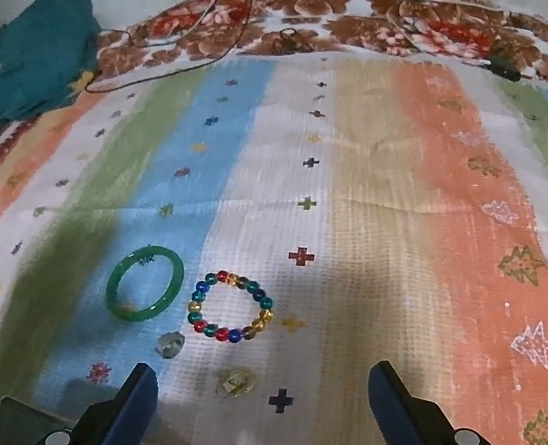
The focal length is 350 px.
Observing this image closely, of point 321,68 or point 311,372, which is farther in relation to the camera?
point 321,68

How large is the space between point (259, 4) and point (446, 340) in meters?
0.867

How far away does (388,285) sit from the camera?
250 mm

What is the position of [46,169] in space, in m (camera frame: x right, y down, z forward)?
(-0.344, -0.096, 0.458)

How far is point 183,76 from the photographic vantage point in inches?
23.80

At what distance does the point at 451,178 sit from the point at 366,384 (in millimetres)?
230

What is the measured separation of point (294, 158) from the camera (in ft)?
1.220

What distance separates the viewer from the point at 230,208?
0.331 metres

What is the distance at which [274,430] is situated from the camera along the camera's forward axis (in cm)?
18.7

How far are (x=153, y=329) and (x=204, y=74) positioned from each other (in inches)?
19.28

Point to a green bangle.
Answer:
(146, 290)

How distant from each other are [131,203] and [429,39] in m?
0.647

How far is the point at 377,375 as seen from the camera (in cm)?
10.1

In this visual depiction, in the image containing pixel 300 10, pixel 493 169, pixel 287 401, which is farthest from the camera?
pixel 300 10

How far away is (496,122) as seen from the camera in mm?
406

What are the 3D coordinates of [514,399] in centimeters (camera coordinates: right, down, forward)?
(16.5, 11.1, 17.5)

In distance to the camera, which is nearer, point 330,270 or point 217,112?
point 330,270

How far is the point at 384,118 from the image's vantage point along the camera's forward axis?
0.418 m
